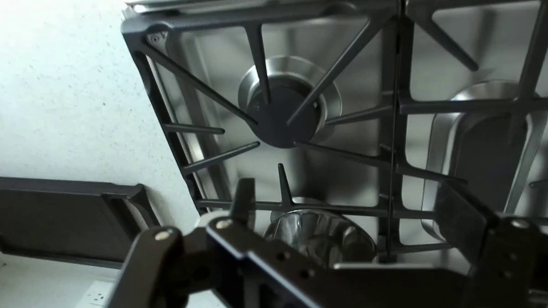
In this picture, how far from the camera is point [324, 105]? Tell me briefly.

Somewhere near 414 mm.

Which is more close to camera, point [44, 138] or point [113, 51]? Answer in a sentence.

That would be point [113, 51].

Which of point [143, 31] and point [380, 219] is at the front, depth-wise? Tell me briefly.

Should be point [143, 31].

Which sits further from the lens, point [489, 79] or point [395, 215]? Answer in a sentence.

The more distant is point [395, 215].

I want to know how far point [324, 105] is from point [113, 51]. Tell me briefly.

Estimated: 268 mm.

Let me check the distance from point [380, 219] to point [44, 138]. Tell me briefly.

Looks like 538 mm.

